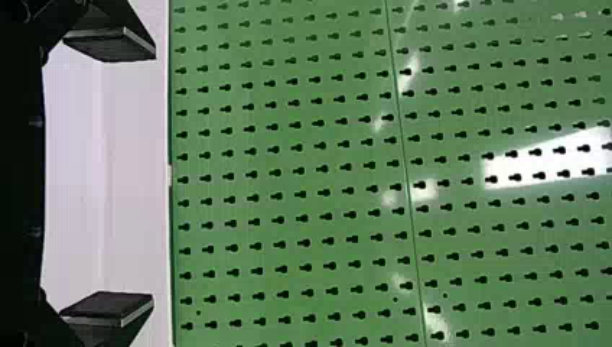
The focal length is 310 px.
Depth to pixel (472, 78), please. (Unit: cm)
66.9 cm.
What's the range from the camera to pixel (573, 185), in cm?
63.2 cm.
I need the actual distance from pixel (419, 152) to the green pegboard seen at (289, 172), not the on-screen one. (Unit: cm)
27.5 cm.
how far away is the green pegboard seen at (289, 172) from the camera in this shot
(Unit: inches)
25.8 in.
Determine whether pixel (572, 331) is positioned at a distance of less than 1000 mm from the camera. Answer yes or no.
Yes.
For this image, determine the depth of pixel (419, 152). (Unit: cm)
65.2 cm.
